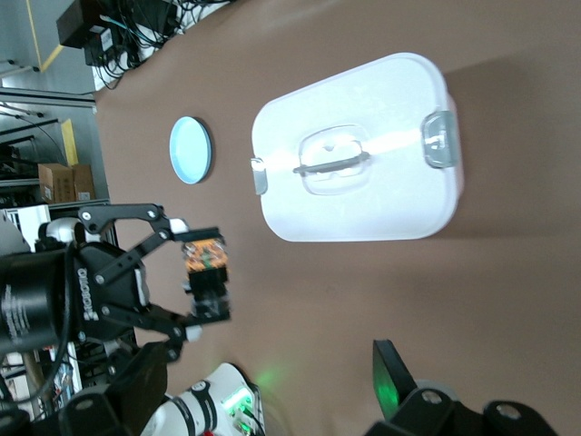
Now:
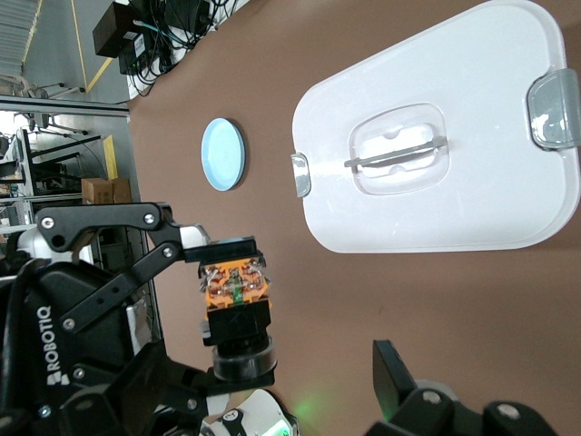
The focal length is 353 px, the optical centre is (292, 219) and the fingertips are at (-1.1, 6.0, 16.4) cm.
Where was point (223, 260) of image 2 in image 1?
[198, 240]
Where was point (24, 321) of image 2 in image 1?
[73, 278]
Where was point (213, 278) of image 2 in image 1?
[191, 251]
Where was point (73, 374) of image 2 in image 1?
[102, 310]
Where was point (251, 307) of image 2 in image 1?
[216, 271]
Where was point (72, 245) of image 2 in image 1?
[101, 230]
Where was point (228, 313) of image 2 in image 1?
[201, 274]
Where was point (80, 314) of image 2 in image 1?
[106, 273]
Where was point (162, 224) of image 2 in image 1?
[159, 217]
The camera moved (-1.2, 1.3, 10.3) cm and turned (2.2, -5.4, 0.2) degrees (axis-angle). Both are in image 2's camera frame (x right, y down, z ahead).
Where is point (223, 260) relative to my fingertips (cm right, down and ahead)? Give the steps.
Same point in image 1: (198, 240)
Lens distortion: small, but there's too little parallax to triangulate reliably
Depth by eye: about 18.1 cm
Right of the camera = (x - centre x) * depth / focal length = (223 - 292) * 18.1 / 353 = -3.5 cm
Down from the camera = (y - centre y) * depth / focal length = (260 - 219) * 18.1 / 353 = 2.1 cm
From the fingertips = (right, down, depth) - fingertips = (-3.5, 2.1, 18.1) - (-1.1, 6.0, 16.4) = (-2.4, -3.9, 1.7) cm
Would closing now pinch that exact spot? no
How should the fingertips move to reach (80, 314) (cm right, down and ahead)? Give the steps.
Same point in image 1: (106, 273)
Lens distortion: small
Corrected for the turn = (106, 273) rotated by (-2.2, 5.4, -0.2) degrees = (146, 285)
Parallax in x = 146 - 80 = 66 px
Pixels from centre = 146 - 292 = -146 px
Depth = (focal length * move right - pixels from centre * move ahead) / parallax = (353 * (-1.2) - (-146) * 10.3) / 66 = (-423.6 - (-1503.8)) / 66 = 1080.2 / 66 = 16.4 cm
Right of the camera: about -10.0 cm
Down from the camera: about 4.5 cm
From the fingertips = (right, down, depth) - fingertips = (-10.0, 4.5, 16.4) - (-1.1, 6.0, 16.4) = (-8.9, -1.5, 0.0) cm
Would closing now pinch that exact spot? no
